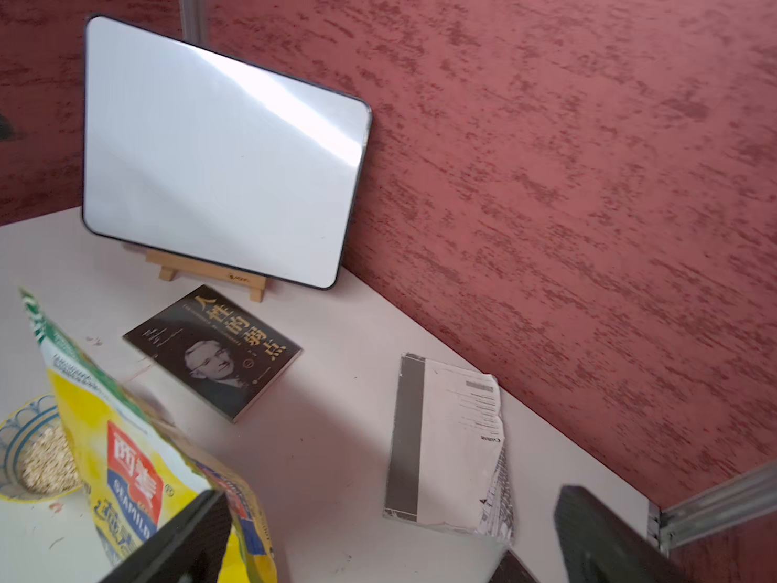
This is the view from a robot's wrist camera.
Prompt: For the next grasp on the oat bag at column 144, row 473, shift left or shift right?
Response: Left

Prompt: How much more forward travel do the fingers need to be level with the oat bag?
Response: 101 mm

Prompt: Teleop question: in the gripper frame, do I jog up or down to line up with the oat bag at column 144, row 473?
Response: Down

